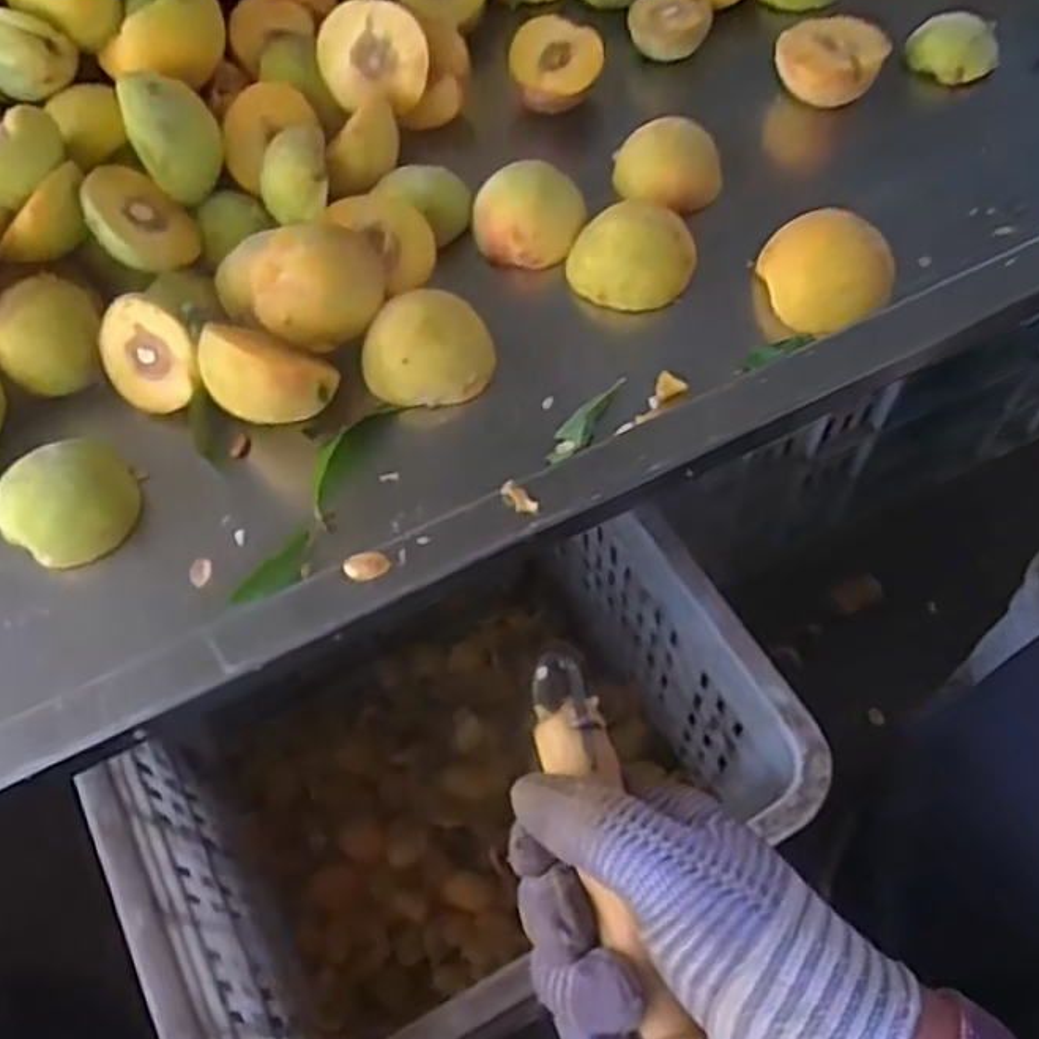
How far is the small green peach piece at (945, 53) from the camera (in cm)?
57.1
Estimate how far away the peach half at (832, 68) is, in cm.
56.3
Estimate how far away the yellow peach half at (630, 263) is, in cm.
51.4
